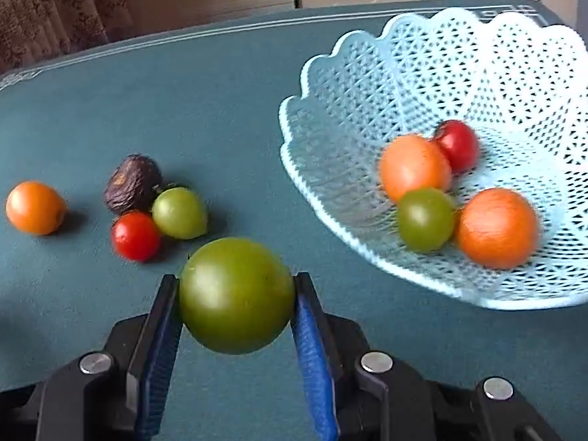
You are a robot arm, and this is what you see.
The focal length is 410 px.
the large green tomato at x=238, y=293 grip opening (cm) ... 3
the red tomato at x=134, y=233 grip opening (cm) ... 3
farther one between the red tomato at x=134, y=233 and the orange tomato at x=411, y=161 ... red tomato
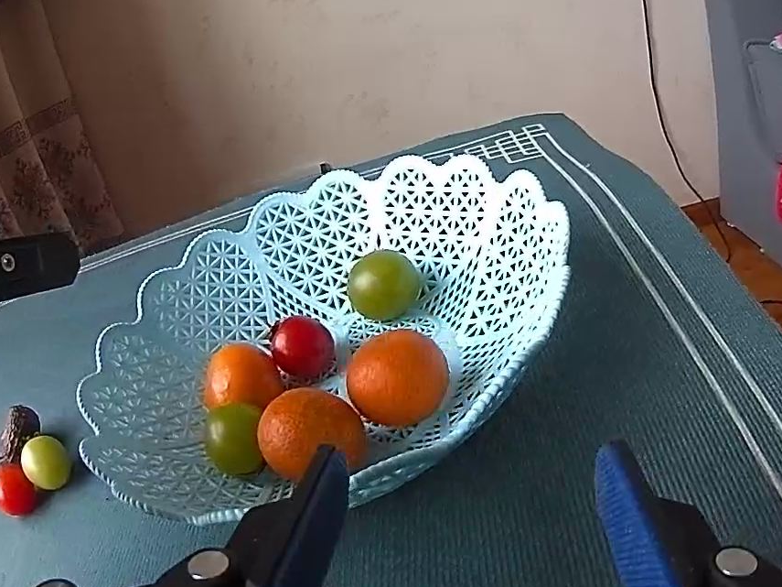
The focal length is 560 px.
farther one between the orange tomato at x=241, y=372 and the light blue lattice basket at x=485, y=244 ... light blue lattice basket
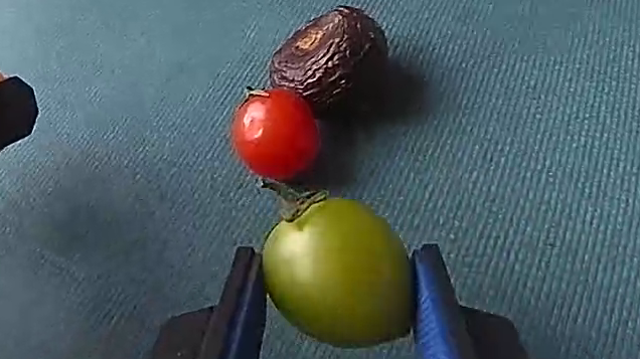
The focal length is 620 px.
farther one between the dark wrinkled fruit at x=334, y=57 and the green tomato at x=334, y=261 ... dark wrinkled fruit
